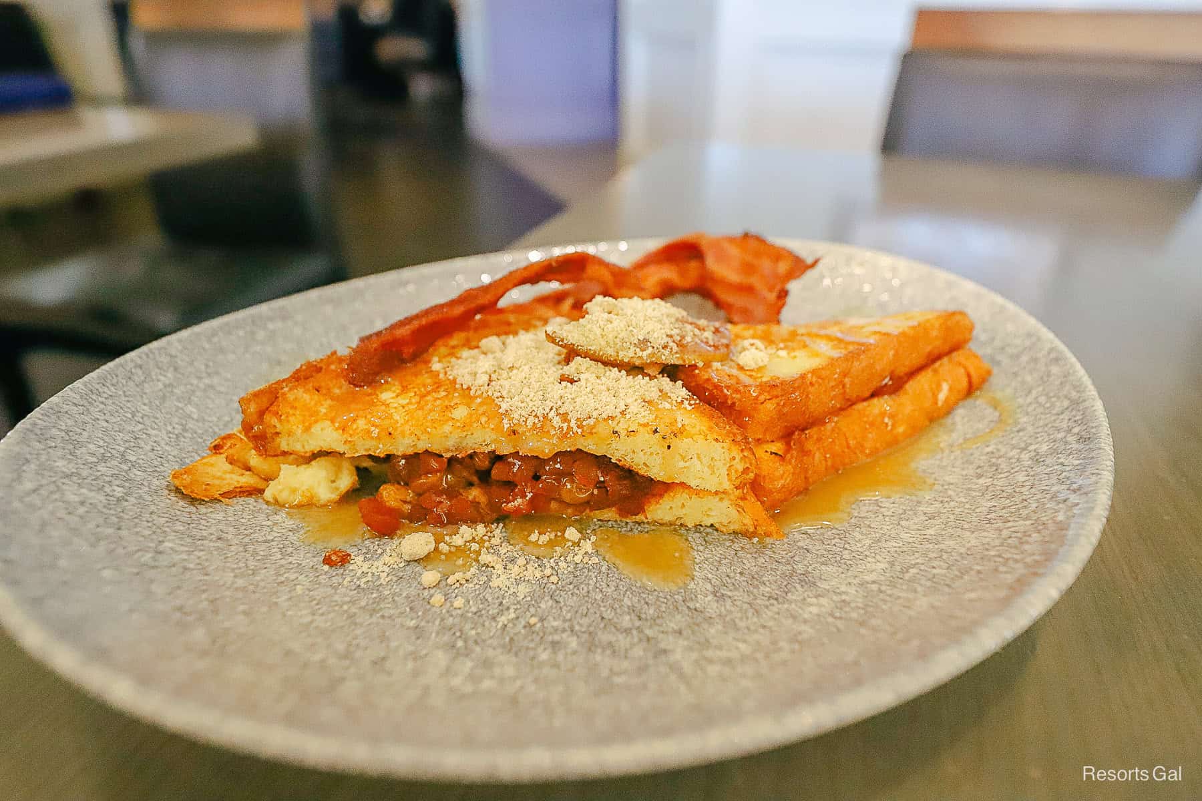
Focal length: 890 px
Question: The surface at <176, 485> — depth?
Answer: The camera is 17.3 centimetres from the surface at <176, 485>.

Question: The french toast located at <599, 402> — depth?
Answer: The camera is 17.7 centimetres from the french toast located at <599, 402>.

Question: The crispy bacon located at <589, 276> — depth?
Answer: The camera is 22.2 centimetres from the crispy bacon located at <589, 276>.

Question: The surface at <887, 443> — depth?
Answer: The camera is 19.9 centimetres from the surface at <887, 443>.

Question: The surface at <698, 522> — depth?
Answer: The camera is 18.0 centimetres from the surface at <698, 522>.

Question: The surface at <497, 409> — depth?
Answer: The camera is 17.9 centimetres from the surface at <497, 409>.

